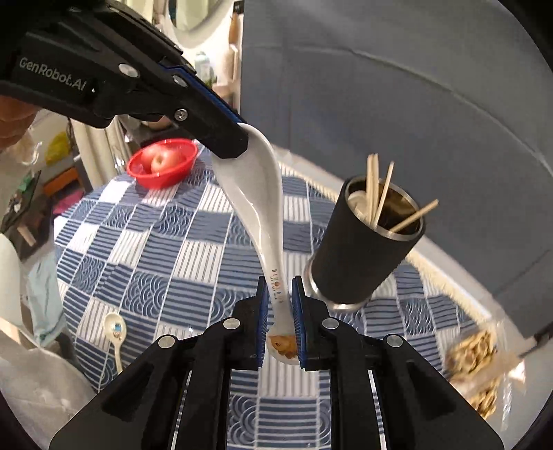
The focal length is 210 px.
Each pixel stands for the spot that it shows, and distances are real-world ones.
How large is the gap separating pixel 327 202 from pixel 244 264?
235 mm

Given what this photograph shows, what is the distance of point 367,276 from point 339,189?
1.031ft

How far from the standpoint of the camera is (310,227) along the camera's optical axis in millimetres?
396

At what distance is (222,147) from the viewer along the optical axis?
9.5 cm

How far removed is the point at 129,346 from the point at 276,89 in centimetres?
64.7

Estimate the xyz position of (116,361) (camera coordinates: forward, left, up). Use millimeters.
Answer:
(189, 221, -182)

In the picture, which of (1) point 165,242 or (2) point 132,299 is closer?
(2) point 132,299

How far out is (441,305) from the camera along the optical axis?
291mm

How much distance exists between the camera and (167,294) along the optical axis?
277 mm

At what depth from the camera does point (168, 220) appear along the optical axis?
37.1 centimetres

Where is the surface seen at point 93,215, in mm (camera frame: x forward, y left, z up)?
(356, 421, 33)

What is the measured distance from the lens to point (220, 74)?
57.4 centimetres

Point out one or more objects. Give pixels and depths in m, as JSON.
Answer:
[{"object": "white ceramic spoon", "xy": [258, 194], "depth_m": 0.110}, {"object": "black chopstick-filled holder", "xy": [366, 249], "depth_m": 0.198}]

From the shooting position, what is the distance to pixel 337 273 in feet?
0.81

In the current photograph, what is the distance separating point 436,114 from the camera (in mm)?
259

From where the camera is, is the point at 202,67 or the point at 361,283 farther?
the point at 202,67

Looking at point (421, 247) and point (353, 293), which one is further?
point (421, 247)

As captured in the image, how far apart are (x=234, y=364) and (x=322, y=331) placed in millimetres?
35
